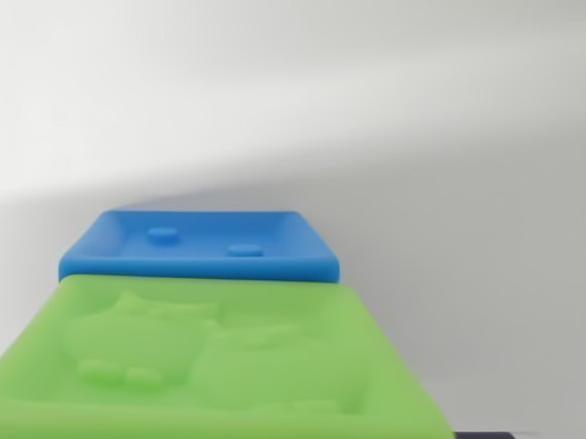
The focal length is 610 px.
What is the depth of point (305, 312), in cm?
10.0
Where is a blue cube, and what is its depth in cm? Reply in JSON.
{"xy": [132, 243], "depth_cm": 13.0}
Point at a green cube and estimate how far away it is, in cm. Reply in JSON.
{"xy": [167, 423], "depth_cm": 7.0}
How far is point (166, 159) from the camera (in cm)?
15.4
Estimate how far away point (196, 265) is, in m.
0.113
